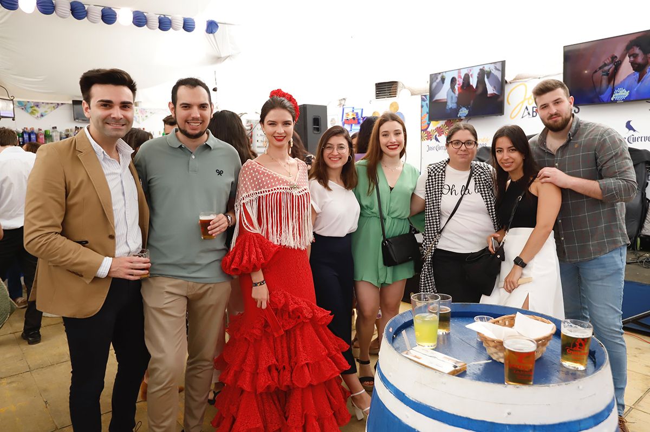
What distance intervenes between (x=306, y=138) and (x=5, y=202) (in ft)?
11.5

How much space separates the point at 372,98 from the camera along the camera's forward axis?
8664mm

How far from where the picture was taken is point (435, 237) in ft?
8.10

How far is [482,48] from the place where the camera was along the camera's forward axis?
665 cm

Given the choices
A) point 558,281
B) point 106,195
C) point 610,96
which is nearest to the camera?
point 106,195

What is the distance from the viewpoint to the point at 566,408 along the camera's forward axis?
0.99 m

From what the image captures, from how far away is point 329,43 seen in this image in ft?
24.3

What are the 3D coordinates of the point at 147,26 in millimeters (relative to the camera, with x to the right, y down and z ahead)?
(-2380, -2540, 5727)

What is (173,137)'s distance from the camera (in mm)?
2018

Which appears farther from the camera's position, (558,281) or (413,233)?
(413,233)

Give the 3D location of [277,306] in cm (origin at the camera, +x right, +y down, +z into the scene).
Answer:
(-23, 43, 203)

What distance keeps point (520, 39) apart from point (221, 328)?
6133 mm

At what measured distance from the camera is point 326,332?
2.19 metres

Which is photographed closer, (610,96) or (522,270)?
(522,270)

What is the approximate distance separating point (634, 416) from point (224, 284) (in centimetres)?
243

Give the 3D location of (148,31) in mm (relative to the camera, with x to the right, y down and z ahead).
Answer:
(-2516, -2631, 6090)

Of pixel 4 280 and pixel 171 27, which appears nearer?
pixel 4 280

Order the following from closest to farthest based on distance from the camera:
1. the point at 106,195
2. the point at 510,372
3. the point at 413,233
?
the point at 510,372 < the point at 106,195 < the point at 413,233

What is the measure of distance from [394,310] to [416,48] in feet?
20.0

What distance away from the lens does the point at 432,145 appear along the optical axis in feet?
25.0

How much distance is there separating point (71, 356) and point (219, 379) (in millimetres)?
684

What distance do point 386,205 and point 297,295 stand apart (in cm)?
80

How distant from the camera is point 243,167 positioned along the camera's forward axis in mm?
2127
